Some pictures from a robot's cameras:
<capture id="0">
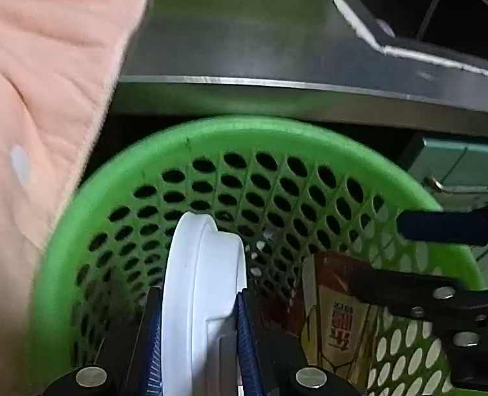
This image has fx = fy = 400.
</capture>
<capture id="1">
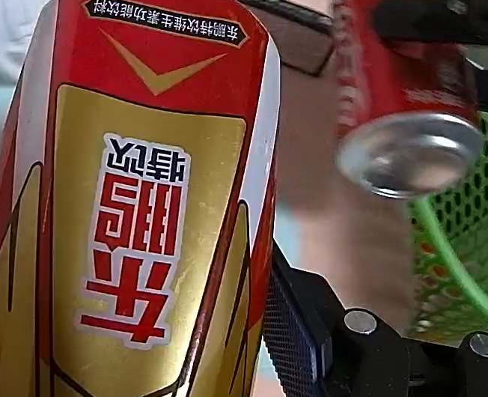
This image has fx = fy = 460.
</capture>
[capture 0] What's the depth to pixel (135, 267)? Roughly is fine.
about 28cm
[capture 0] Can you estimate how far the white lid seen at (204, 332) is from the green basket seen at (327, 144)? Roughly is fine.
about 19cm
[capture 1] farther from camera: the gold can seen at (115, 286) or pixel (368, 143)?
pixel (368, 143)
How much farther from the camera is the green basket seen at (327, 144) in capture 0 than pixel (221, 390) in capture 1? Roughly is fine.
19cm
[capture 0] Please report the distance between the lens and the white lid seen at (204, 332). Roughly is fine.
about 11cm
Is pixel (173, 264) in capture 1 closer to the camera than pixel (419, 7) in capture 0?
yes
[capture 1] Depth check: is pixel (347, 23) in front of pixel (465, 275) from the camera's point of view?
yes
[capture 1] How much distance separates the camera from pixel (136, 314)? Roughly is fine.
about 8cm
